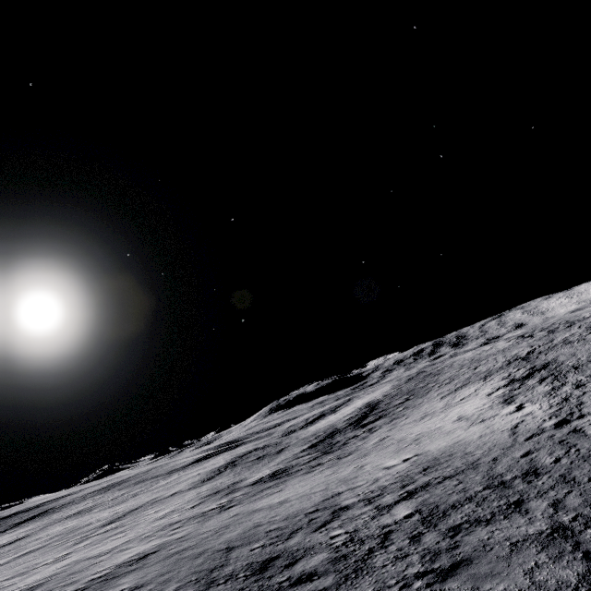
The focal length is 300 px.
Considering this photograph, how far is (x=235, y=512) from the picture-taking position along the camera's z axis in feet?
56.1

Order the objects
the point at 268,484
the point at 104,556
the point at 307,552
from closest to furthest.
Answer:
the point at 307,552 < the point at 104,556 < the point at 268,484

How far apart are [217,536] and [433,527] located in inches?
399

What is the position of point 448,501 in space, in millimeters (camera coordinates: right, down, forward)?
(5439, 7345, 10516)

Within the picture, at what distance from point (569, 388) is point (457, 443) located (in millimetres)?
8861

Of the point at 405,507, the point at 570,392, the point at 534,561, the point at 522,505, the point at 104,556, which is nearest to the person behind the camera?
the point at 534,561

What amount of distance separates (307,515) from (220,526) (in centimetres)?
528

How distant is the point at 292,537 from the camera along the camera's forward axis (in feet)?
37.9

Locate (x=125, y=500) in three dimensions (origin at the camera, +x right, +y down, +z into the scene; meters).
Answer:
(-22.04, 26.45, 38.22)

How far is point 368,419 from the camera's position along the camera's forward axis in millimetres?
34531

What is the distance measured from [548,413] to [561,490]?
860 centimetres

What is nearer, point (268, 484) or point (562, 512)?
point (562, 512)

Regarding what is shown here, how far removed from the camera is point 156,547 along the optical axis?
1512cm

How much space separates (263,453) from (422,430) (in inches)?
877

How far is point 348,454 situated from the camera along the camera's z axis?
75.5 ft

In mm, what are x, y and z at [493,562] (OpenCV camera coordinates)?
(4745, 6403, 7078)

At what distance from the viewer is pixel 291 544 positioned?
11.0 metres

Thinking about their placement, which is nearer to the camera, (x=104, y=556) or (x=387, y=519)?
(x=387, y=519)

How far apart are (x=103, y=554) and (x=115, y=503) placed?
2719cm

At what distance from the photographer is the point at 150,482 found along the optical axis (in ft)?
156

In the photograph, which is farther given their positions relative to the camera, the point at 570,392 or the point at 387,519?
the point at 570,392

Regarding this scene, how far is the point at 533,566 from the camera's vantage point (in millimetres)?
6633

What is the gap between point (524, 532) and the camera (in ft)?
25.6
